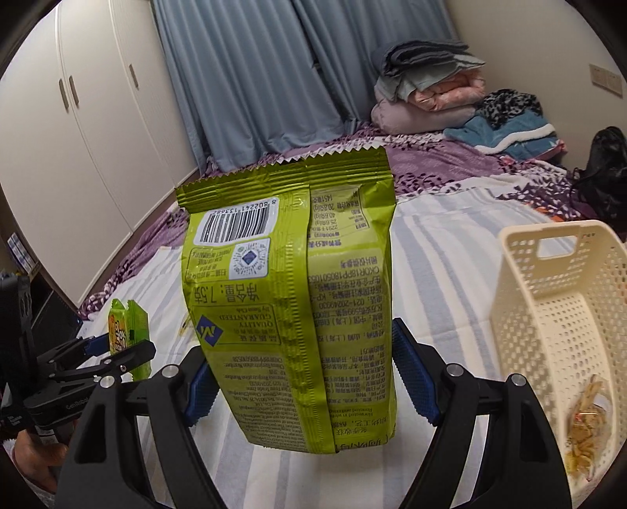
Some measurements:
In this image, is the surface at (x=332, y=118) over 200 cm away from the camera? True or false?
false

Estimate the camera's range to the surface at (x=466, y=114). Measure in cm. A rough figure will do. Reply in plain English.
About 89 cm.

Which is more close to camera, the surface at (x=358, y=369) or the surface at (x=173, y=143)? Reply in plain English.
The surface at (x=358, y=369) is closest.

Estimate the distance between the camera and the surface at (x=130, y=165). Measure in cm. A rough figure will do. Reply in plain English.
Depth: 85 cm.

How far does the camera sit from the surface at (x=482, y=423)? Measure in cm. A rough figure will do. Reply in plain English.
It's roughly 14 cm from the lens.

